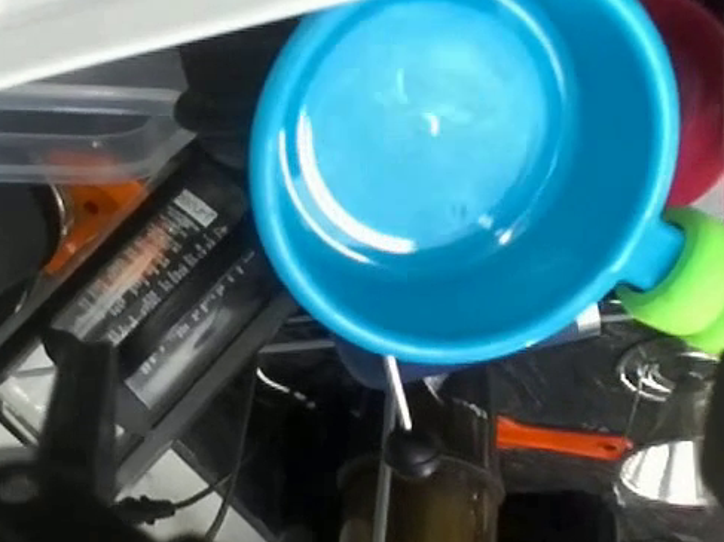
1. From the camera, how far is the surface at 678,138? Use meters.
0.348 meters
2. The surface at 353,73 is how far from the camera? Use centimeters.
31.4 centimeters
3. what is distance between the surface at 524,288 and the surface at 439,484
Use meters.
0.408 meters
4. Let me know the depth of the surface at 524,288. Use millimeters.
333 millimeters
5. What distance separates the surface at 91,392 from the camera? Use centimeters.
13.5 centimeters
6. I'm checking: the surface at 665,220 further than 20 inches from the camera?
no
